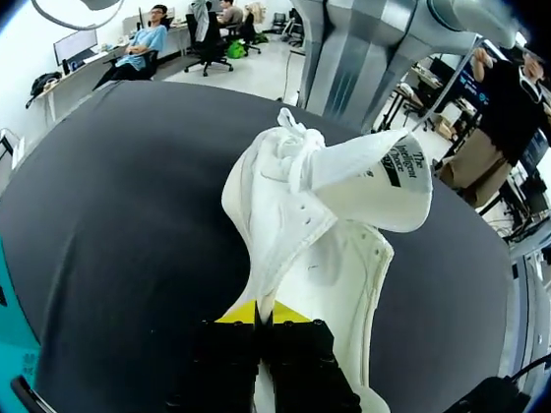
Q: At what distance from the camera does point <387, 353> appear? (in mm) A rough figure will do.
A: 182 mm
Q: Work out how far point <251, 143> is from point <401, 334>. (in mm) A rough figure will do.
A: 377 mm
Q: Point <363, 123> closer than point <251, 143>? Answer yes or no.
A: No
Q: whats closer to the camera point <401, 334> or point <236, 148>
A: Point <401, 334>
Q: Is point <111, 295> more distant from the camera than 410 mm? Answer yes or no.
A: No
Q: Taking 100 mm as the threshold, is point <247, 325> beyond it from the camera? Answer yes or no.
A: No
Q: How far do you reckon point <387, 353> is from point <236, 148>? (in mm) A rough figure will do.
A: 376 mm
